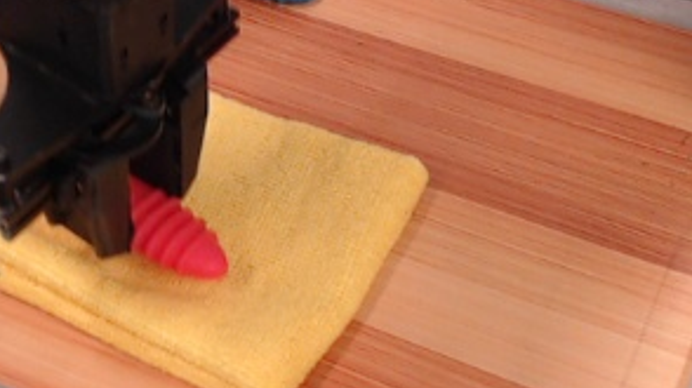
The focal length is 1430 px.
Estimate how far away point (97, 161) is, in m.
0.387
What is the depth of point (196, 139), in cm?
43.0
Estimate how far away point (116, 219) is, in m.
0.410
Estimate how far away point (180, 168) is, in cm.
43.6
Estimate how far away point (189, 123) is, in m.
0.418
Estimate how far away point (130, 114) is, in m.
0.406
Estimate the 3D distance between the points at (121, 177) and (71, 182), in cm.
1.4
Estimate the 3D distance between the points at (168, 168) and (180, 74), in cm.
4.0
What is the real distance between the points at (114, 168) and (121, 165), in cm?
0.3
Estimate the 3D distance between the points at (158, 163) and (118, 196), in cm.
4.2
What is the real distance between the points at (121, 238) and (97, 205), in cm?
2.9
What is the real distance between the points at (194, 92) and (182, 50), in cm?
1.3
